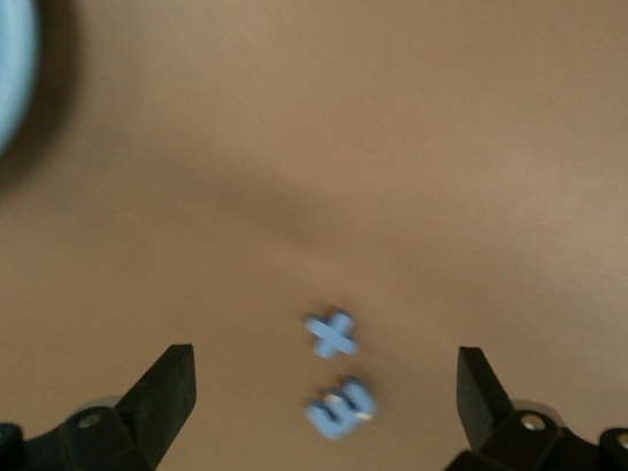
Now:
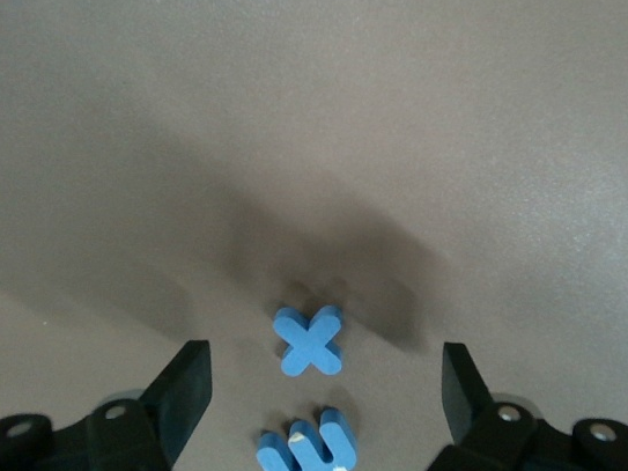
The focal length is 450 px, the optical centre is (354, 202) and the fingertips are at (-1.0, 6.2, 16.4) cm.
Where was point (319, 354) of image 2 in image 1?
[340, 341]
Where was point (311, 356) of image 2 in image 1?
[335, 343]
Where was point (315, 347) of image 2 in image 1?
[336, 337]
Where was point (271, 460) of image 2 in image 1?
[316, 415]
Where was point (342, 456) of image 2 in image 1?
[367, 407]
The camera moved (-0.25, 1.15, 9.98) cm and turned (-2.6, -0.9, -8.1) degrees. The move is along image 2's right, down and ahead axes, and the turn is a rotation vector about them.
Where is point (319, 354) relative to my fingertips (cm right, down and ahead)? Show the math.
Match in image 1: (340, 341)
Lens distortion: small
Without the rotation = (340, 341) rotated by (2.6, 0.9, 8.1) degrees = (329, 316)
Shift in y = 316 − 354 = -38 px
Pixels from centre = 316 − 202 = 114 px
Depth = (focal length × move down − pixels from centre × move ahead) ÷ shift = (450 × 1.15 − 114 × 9.98) ÷ (-38) = (517.5 − 1137.72) ÷ (-38) = -620.22 ÷ (-38) = 16.3 cm
Right of the camera = (x − centre x) × depth ÷ focal length = (319 − 354) × 16.3 ÷ 450 = -1.3 cm
Down from the camera = (y − centre y) × depth ÷ focal length = (354 − 202) × 16.3 ÷ 450 = 5.5 cm
Offset = (right, down, depth) − fingertips = (-1.3, 5.5, 16.3) − (-1.0, 6.2, 16.4) = (-0.3, -0.7, -0.1) cm
Between the fingers? yes
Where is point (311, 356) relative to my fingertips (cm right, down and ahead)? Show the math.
Match in image 1: (335, 343)
Lens distortion: small
Without the rotation = (335, 343) rotated by (2.6, 0.9, 8.1) degrees = (324, 317)
Shift in y = 317 − 356 = -39 px
Pixels from centre = 317 − 202 = 115 px
Depth = (focal length × move down − pixels from centre × move ahead) ÷ shift = (450 × 1.15 − 115 × 9.98) ÷ (-39) = (517.5 − 1147.7) ÷ (-39) = -630.2 ÷ (-39) = 16.2 cm
Right of the camera = (x − centre x) × depth ÷ focal length = (311 − 354) × 16.2 ÷ 450 = -1.5 cm
Down from the camera = (y − centre y) × depth ÷ focal length = (356 − 202) × 16.2 ÷ 450 = 5.5 cm
Offset = (right, down, depth) − fingertips = (-1.5, 5.5, 16.2) − (-1.0, 6.2, 16.4) = (-0.5, -0.7, -0.2) cm
Between the fingers? yes
